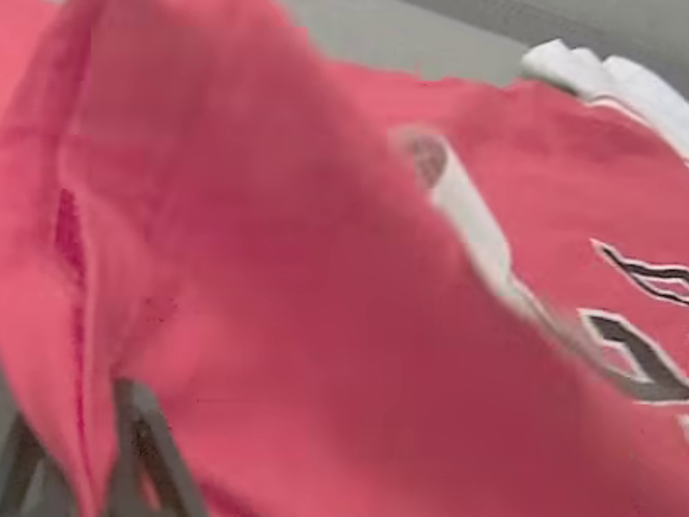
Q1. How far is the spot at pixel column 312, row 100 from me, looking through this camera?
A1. It's roughly 14.2cm from the lens.

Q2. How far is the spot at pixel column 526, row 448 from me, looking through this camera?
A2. It's roughly 16.8cm from the lens.

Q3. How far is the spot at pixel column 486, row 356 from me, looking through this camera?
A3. It's roughly 16.1cm from the lens.

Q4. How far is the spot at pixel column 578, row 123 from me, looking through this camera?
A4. It's roughly 35.1cm from the lens.

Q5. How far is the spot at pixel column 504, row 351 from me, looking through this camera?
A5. It's roughly 16.2cm from the lens.

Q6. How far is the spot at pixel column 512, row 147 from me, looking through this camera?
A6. It's roughly 32.8cm from the lens.

